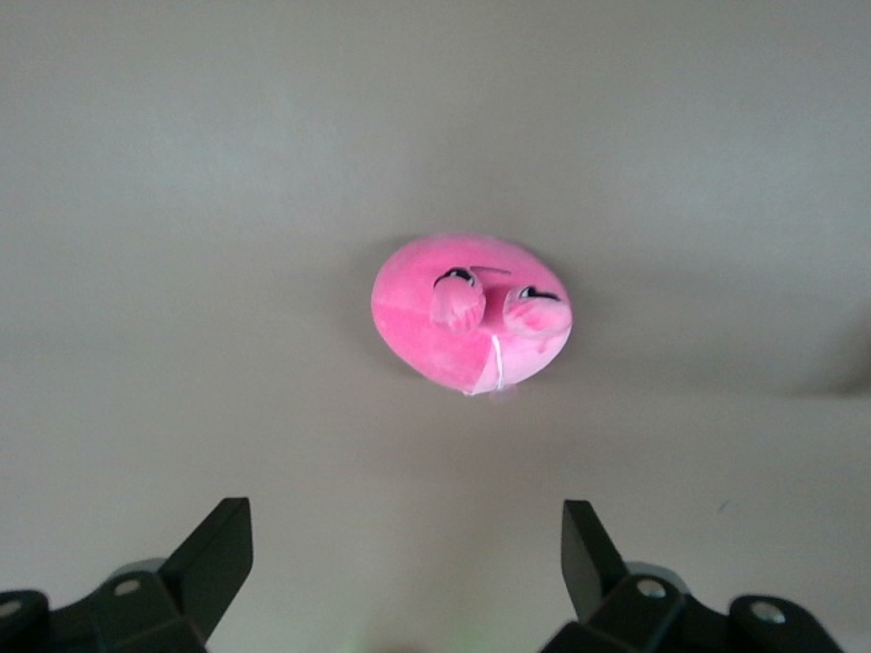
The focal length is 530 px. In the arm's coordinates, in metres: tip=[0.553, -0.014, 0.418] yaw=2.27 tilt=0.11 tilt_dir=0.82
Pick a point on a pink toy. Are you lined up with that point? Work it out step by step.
Pink toy: pixel (470, 309)
Where the gripper would land: (423, 337)
Offset right in the picture ≈ 0.037 m
Offset up in the picture ≈ 0.033 m
Picture right, in the arm's axes = (cos(yaw), sin(yaw)) = (cos(2.27), sin(2.27)) = (-0.644, 0.765)
Picture up, in the arm's axes = (-sin(yaw), cos(yaw)) = (-0.765, -0.644)
Move = offset right × picture right + offset up × picture up = 0.037 × (-0.644, 0.765) + 0.033 × (-0.765, -0.644) = (-0.049, 0.007) m
Target = tip + move = (0.553, -0.014) + (-0.049, 0.007) = (0.504, -0.007) m
Length of the move = √((-0.049)² + 0.007²) = 0.049 m
Lined up (within 0.02 m)? 0.049 ≥ 0.02, so no
